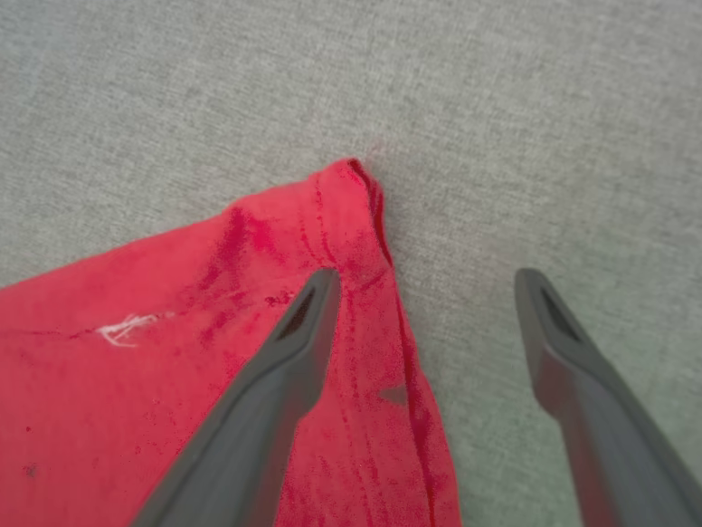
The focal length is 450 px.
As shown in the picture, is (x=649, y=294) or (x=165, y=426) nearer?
(x=649, y=294)

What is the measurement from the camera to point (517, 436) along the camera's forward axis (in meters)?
0.114

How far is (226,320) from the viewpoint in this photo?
0.132 m

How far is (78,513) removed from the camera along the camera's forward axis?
0.141m

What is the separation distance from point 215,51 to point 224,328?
86 mm

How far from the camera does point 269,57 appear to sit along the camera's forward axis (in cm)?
14.0

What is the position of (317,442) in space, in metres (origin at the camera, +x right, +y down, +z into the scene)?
(-0.009, 0.049, 0.125)

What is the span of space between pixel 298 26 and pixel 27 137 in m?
0.096

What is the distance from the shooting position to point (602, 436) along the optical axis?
62 mm

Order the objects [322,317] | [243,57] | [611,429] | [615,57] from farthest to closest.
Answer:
1. [243,57]
2. [615,57]
3. [322,317]
4. [611,429]

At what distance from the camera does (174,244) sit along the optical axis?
13.8 centimetres

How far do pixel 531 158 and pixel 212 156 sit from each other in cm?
9.5

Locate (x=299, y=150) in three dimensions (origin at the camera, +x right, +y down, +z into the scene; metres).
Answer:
(-0.015, -0.034, 0.135)

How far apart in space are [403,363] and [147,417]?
75mm

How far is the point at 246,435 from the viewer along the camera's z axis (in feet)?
0.226

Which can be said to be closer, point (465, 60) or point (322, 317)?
point (322, 317)

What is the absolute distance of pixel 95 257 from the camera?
5.76 inches

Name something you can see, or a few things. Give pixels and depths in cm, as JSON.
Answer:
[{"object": "red cloth", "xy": [72, 424], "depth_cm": 14.3}]
